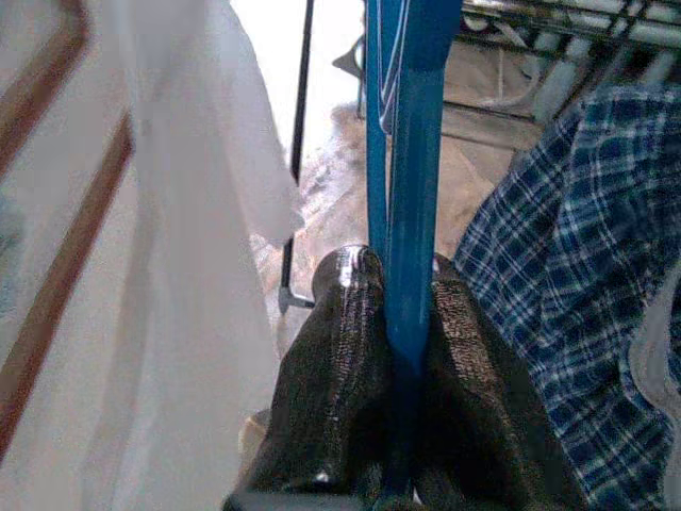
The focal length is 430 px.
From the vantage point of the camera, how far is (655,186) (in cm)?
25.5

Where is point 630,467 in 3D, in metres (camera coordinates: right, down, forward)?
(0.161, 0.119, 0.238)

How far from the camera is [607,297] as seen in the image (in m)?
0.270

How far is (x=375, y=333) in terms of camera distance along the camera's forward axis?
6.4 cm

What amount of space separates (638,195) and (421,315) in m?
0.260

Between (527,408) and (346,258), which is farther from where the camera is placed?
(346,258)

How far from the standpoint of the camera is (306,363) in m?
0.061

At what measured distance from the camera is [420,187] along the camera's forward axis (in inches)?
2.37

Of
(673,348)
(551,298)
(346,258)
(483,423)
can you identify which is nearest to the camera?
(483,423)

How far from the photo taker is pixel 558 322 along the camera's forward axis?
295 millimetres

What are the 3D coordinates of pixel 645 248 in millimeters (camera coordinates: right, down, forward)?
(184, -1, 258)

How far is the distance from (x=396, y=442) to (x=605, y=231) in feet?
0.858

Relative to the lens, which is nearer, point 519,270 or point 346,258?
point 346,258

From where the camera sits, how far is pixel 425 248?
63 mm

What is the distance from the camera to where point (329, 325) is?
65mm

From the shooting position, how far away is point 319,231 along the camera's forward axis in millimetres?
1061

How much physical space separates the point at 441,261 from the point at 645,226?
241mm

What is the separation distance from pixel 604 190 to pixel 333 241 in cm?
79.7

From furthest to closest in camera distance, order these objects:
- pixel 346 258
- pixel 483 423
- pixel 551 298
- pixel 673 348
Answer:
1. pixel 551 298
2. pixel 673 348
3. pixel 346 258
4. pixel 483 423

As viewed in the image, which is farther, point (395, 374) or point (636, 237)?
point (636, 237)

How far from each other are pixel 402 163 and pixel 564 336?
0.919ft

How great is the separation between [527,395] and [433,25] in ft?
0.166

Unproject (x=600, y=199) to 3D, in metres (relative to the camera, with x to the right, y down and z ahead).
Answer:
(0.165, -0.032, 0.271)
